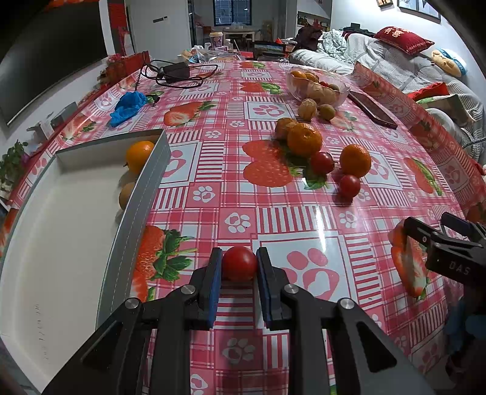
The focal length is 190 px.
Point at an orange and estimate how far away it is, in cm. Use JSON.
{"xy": [139, 154], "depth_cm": 15.3}
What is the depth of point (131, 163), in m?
0.156
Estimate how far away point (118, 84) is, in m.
0.343
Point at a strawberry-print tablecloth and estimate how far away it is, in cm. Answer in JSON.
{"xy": [304, 218], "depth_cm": 14.4}
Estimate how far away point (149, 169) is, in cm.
14.2
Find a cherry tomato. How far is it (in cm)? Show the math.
Pixel: (239, 263)
Opposite edges: (239, 245), (239, 282)
Apparent size = 282 - 245 = 37 px
Actual size ≈ 2.2 cm
Depth = focal length × actual size / apparent size = 190 × 2.2 / 37 = 11.3 cm
